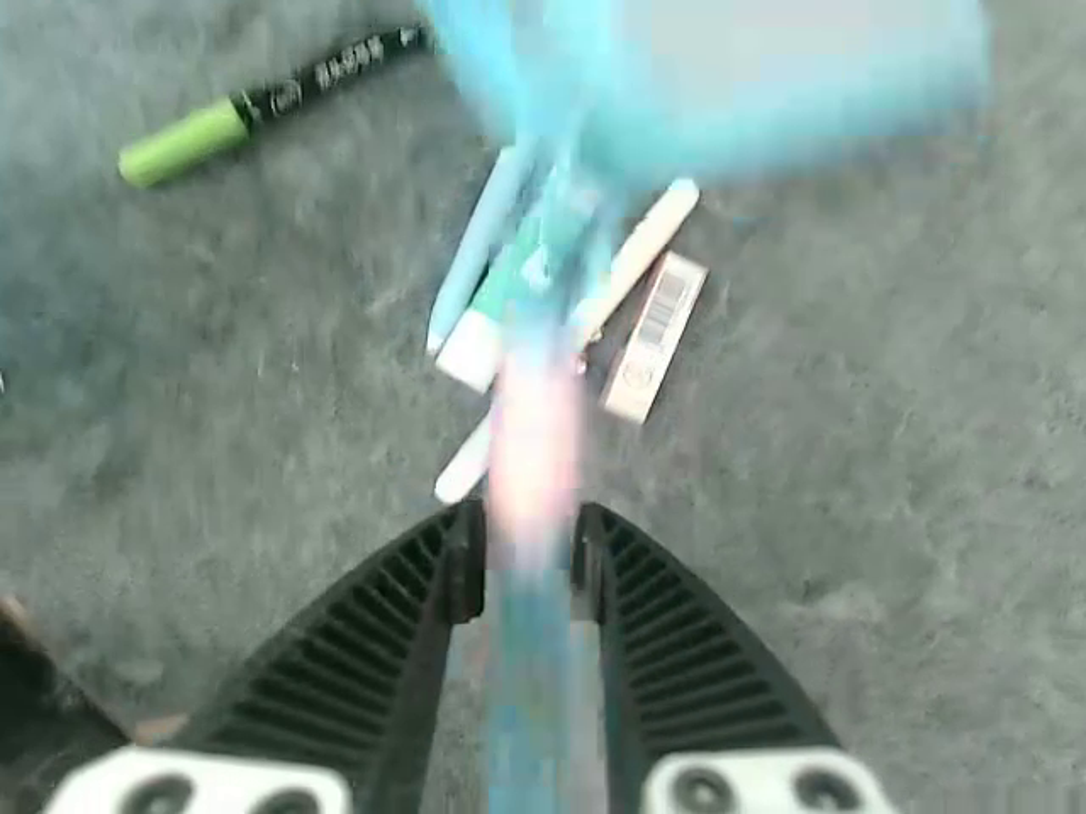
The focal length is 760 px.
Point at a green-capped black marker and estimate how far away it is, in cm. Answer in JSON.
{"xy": [224, 126], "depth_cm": 24.4}
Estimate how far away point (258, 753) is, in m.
0.078
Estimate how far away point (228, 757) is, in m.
0.078
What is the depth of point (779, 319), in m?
0.280
